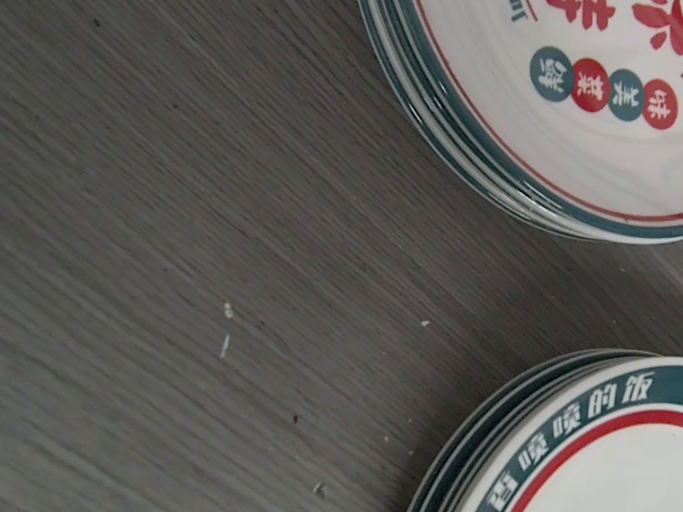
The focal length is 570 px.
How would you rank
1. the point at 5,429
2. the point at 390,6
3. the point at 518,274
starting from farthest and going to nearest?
the point at 518,274
the point at 5,429
the point at 390,6

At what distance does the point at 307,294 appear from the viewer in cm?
20.2

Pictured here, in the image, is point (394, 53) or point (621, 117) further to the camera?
point (621, 117)

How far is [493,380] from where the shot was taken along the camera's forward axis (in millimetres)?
214

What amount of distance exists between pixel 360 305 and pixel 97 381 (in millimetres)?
83

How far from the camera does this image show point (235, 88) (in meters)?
0.200

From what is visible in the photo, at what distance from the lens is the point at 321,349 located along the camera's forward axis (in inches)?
7.95

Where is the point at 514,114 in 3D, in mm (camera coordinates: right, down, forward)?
(57, -43, 176)

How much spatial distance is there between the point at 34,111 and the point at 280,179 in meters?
0.070

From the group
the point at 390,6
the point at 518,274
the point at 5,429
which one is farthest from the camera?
the point at 518,274

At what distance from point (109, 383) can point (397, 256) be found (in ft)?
0.322

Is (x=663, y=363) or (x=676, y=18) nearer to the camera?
(x=663, y=363)

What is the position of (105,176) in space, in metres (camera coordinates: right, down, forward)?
(-0.068, -0.022, 0.192)

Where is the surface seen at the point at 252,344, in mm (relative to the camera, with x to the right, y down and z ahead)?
(-27, 28, 198)

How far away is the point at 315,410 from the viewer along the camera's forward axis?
0.201 metres

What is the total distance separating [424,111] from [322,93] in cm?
4.5

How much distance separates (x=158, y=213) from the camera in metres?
0.195

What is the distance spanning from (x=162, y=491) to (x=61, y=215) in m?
0.084

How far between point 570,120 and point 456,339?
0.284 ft

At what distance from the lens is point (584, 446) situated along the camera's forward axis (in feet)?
0.579

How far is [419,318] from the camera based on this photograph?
0.209m

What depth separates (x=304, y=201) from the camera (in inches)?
7.99
